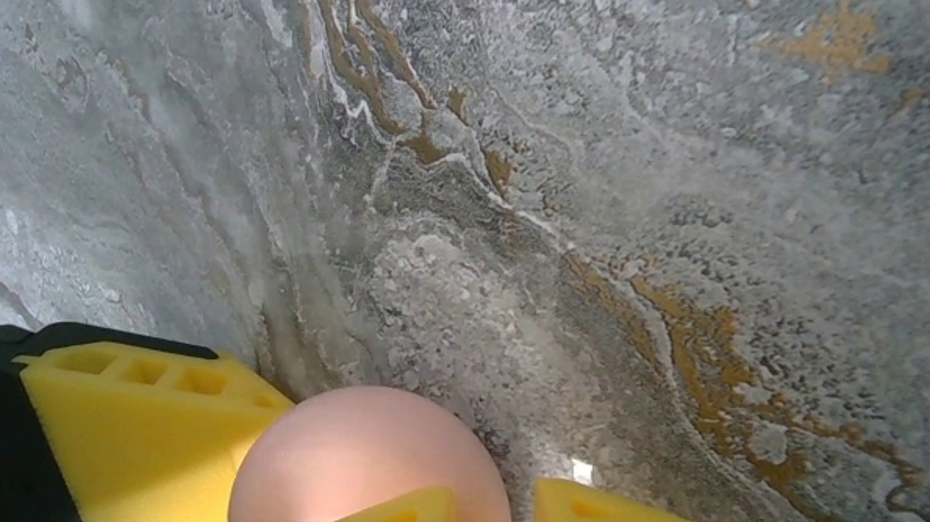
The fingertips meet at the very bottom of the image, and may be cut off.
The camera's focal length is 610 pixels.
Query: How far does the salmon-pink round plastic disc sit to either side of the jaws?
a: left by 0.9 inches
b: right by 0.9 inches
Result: a
